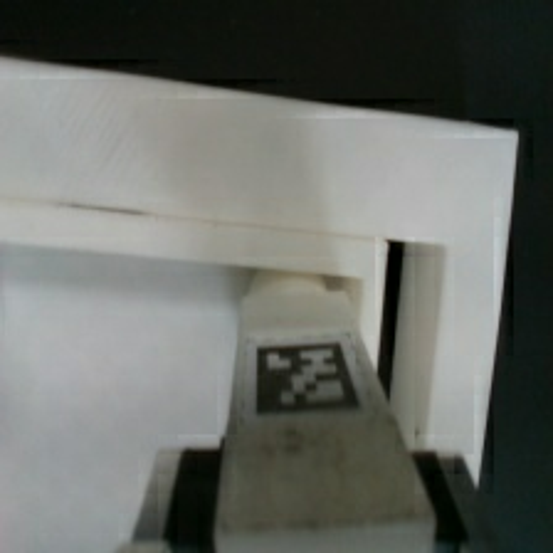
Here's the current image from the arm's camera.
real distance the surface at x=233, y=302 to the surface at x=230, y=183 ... 0.04m
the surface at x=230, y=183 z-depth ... 0.11m
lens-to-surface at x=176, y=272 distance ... 0.14m
